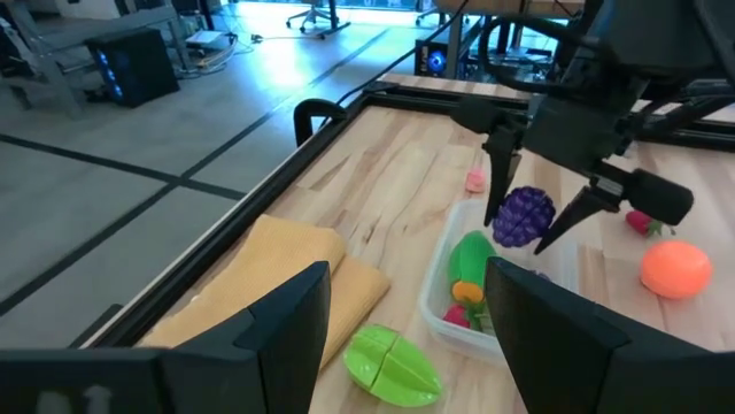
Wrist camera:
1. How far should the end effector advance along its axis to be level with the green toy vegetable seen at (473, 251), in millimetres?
Around 222 mm forward.
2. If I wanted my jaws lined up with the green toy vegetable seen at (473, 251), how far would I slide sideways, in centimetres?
That's 8.6 cm to the right.
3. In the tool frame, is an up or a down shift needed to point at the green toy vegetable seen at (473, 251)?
It's down.
